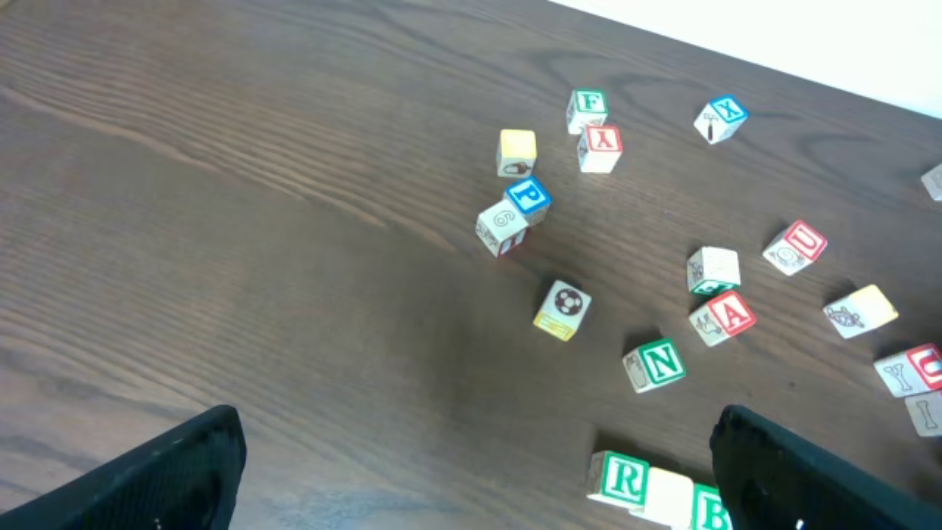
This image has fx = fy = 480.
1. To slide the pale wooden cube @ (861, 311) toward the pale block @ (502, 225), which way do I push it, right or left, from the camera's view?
Left.
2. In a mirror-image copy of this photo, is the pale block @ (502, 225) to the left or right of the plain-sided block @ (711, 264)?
Right.
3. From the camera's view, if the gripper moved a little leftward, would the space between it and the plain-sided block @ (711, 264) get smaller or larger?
Larger.
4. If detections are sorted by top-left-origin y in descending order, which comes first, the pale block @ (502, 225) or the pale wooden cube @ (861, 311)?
The pale wooden cube.
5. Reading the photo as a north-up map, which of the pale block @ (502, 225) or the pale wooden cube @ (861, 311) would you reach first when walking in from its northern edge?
The pale block.
